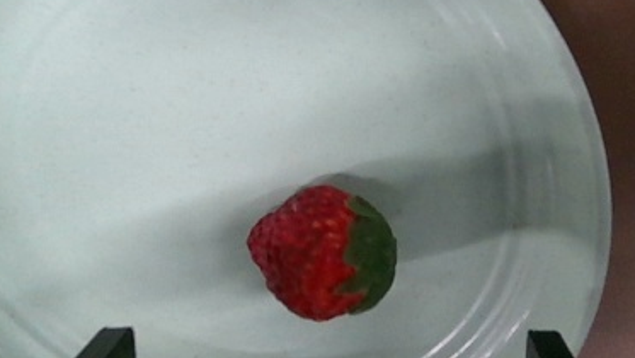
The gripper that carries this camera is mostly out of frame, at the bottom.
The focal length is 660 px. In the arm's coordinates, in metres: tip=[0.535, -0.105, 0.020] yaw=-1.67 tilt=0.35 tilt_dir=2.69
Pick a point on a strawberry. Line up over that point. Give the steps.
Strawberry: at (322, 249)
Spot straight below the gripper: (348, 280)
Error right in the picture ≈ -0.001 m
Error up in the picture ≈ 0.029 m
Picture right, in the arm's axes = (cos(yaw), sin(yaw)) = (cos(-1.67), sin(-1.67)) = (-0.099, -0.995)
Picture up, in the arm's axes = (-sin(yaw), cos(yaw)) = (0.995, -0.099)
Move = error right · picture right + error up · picture up = -0.001 · (-0.099, -0.995) + 0.029 · (0.995, -0.099) = (0.029, -0.002) m
Goal = tip + move = (0.535, -0.105) + (0.029, -0.002) = (0.564, -0.107) m
Distance to move = √(0.029² + (-0.002)²) = 0.029 m
Lined up before moving (within 0.02 m)? 0.029 ≥ 0.02, so no
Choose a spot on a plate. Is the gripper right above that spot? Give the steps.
Plate: at (128, 14)
Spot straight below the gripper: (348, 280)
Error right in the picture ≈ -0.053 m
Error up in the picture ≈ 0.076 m
Picture right, in the arm's axes = (cos(yaw), sin(yaw)) = (cos(-1.67), sin(-1.67)) = (-0.099, -0.995)
Picture up, in the arm's axes = (-sin(yaw), cos(yaw)) = (0.995, -0.099)
Move = error right · picture right + error up · picture up = -0.053 · (-0.099, -0.995) + 0.076 · (0.995, -0.099) = (0.081, 0.045) m
Goal = tip + move = (0.535, -0.105) + (0.081, 0.045) = (0.616, -0.060) m
Distance to move = √(0.081² + 0.045²) = 0.093 m
Lined up (within 0.02 m)? 0.093 ≥ 0.02, so no
